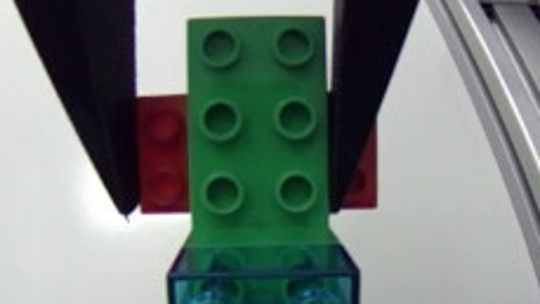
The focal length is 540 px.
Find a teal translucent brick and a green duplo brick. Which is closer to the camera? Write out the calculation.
Teal translucent brick: at (262, 295), depth ≈ 9.2 cm
Green duplo brick: at (255, 57), depth ≈ 11.3 cm
Compare the depths: 9.2 < 11.3
Closer to the camera: teal translucent brick
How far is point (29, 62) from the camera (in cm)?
34.1
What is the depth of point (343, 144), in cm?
11.3
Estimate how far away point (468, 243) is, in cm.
27.8
